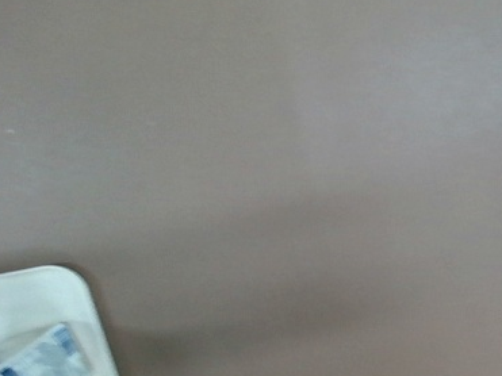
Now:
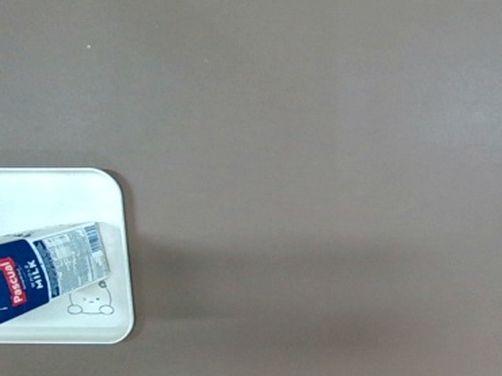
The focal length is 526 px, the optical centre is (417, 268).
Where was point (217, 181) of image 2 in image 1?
[189, 252]
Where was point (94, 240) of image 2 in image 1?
[66, 343]
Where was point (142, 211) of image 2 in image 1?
[113, 299]
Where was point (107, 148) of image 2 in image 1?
[58, 239]
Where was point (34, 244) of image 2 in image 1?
[1, 373]
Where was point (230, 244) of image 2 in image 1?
[218, 314]
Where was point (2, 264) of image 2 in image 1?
out of view
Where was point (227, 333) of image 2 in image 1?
out of view
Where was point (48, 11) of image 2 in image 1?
out of view
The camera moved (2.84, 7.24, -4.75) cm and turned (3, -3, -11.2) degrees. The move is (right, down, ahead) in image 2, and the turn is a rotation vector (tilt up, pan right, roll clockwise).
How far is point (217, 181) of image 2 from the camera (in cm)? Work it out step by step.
Same point in image 1: (189, 252)
Lens distortion: small
With the camera's turn undone = (189, 252) rotated by (-3, 3, 11.2) degrees = (226, 239)
Disparity in y = 239 - 181 = 58 px
Pixels from centre = 239 - 268 = -29 px
Depth = (focal length * move down - pixels from centre * move ahead) / disparity = (526 * 7.24 - (-29) * (-4.75)) / 58 = (3808.24 - 137.75) / 58 = 3670.49 / 58 = 63.3 cm
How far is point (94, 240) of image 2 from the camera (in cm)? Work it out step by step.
Same point in image 1: (66, 343)
Lens distortion: small
With the camera's turn undone = (66, 343) rotated by (-3, 3, 11.2) degrees = (92, 303)
Disparity in y = 303 - 240 = 63 px
Pixels from centre = 303 - 268 = 35 px
Depth = (focal length * move down - pixels from centre * move ahead) / disparity = (526 * 7.24 - 35 * (-4.75)) / 63 = (3808.24 - (-166.25)) / 63 = 3974.49 / 63 = 63.1 cm
